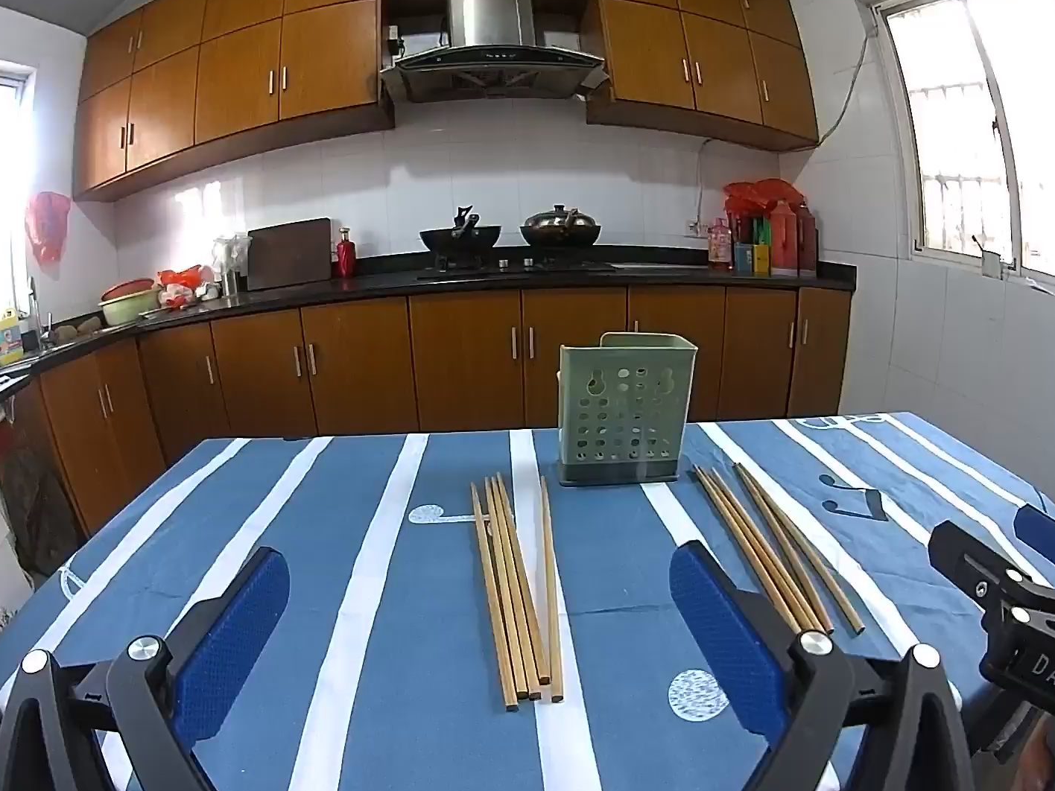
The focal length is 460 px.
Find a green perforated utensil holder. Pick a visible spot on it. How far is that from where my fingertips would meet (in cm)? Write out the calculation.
Where the fingertips would meet: at (479, 536), depth ~ 13.1 cm
Green perforated utensil holder: at (623, 391), depth ~ 41.2 cm
Forward = object depth - fingertip depth = 41.2 - 13.1 = 28.1 cm
Right of the fingertips ~ 13.3 cm
Down from the fingertips ~ -5.8 cm
Distance = sqrt(forward**2 + right**2 + down**2) = sqrt(28.1**2 + 13.3**2 + (-5.8)**2) = 31.6 cm
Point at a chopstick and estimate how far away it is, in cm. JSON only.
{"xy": [483, 545], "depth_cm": 36.1}
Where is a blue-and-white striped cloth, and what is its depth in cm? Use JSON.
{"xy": [367, 754], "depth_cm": 18.5}
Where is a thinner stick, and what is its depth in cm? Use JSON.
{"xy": [508, 512], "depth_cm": 40.7}
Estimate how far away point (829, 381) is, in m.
1.63
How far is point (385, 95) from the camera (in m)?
1.47
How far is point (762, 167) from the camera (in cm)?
181.4
